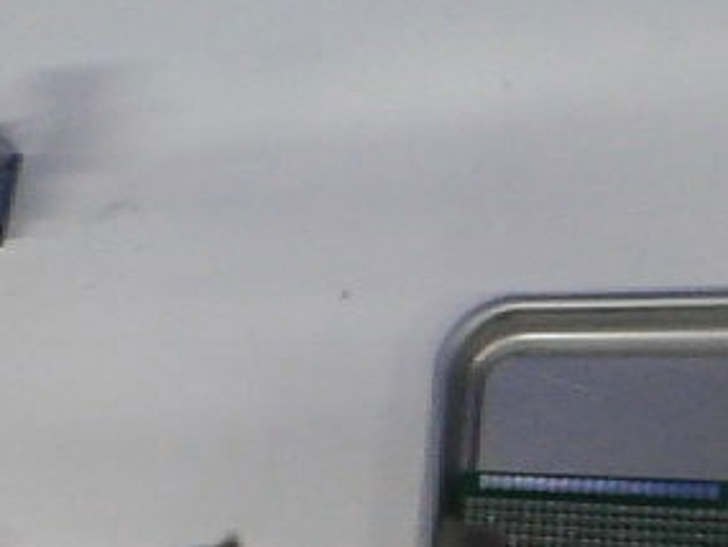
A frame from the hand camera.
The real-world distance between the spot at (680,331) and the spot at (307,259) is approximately 9.8 cm.
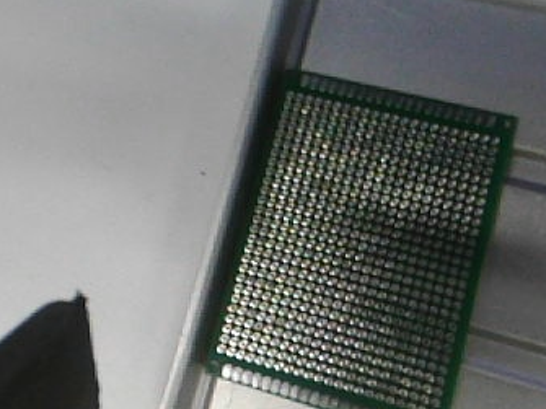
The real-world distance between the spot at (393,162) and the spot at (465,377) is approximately 5.4 cm.
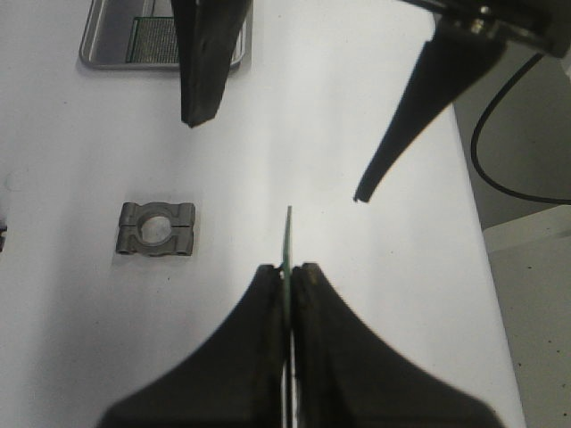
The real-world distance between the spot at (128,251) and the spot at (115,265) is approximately 1.6 cm.
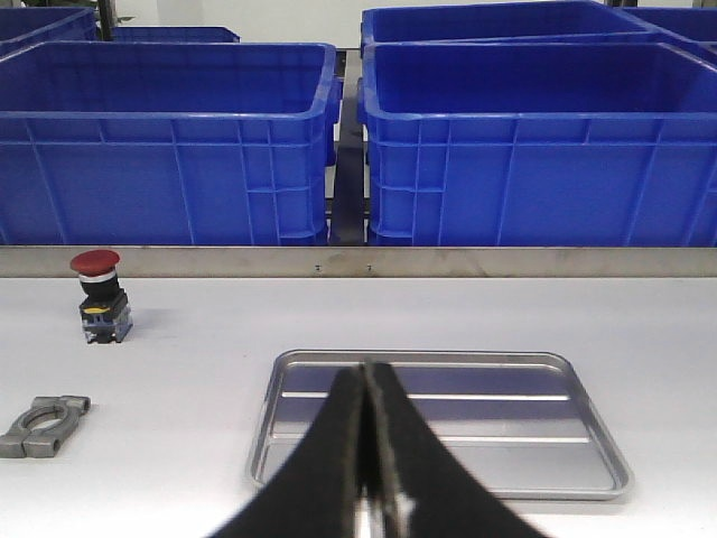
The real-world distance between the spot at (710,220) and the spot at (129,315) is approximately 59.2 cm.
